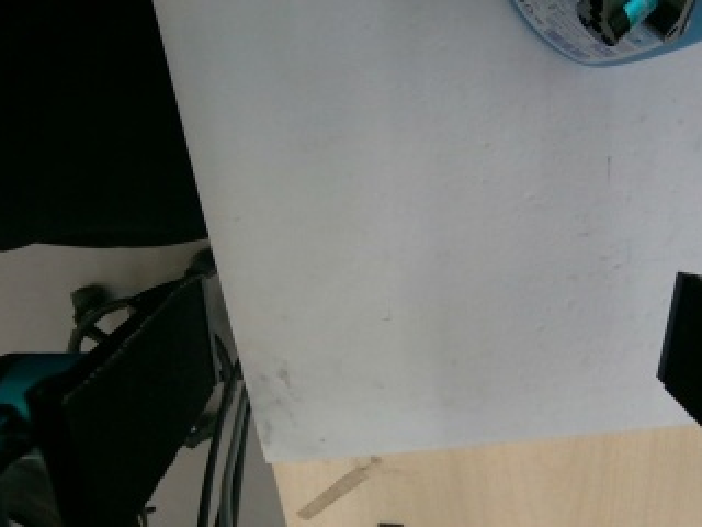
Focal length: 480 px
Give a pixel on the wooden tabletop, and its distance along the optical axis in centimetres. Don't guess: give N/A if it isn't shown.
534,484, 34.4 cm
How far is the surface at 371,422 located from the surface at 110,380?
27.1 cm
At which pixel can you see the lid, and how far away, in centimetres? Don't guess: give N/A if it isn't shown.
N/A
Find out if the surface at 279,233 is farther than 14 cm from the camera
Reply YES or NO.
YES
